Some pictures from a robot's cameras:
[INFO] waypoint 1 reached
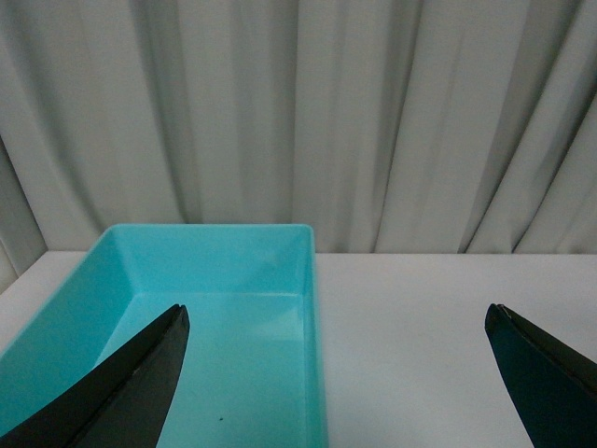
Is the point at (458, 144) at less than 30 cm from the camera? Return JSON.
{"result": false}

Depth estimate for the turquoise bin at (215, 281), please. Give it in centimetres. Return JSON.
{"result_cm": 48}

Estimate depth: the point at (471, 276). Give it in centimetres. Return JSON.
{"result_cm": 54}

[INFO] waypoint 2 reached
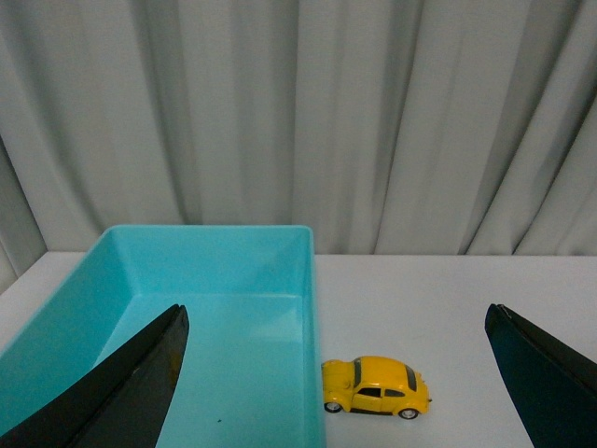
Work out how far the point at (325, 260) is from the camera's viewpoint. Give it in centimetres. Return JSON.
{"result_cm": 56}

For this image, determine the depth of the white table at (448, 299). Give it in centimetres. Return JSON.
{"result_cm": 50}

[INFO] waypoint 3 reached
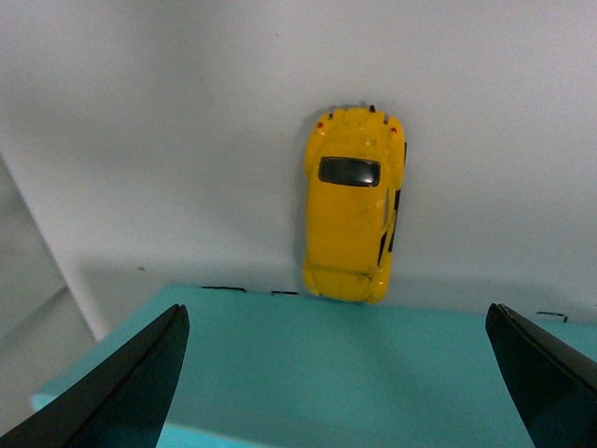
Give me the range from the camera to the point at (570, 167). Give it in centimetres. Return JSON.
{"result_cm": 16}

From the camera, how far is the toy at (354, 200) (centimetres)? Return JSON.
{"result_cm": 16}

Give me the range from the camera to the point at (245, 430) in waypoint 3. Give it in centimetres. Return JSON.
{"result_cm": 16}

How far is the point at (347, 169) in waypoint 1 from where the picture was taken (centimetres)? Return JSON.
{"result_cm": 49}

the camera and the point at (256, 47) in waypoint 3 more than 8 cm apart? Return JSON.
{"result": true}

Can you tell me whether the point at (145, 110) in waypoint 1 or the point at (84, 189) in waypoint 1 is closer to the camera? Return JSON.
{"result": "point at (145, 110) in waypoint 1"}

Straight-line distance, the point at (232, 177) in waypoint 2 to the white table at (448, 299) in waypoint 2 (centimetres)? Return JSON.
{"result_cm": 33}

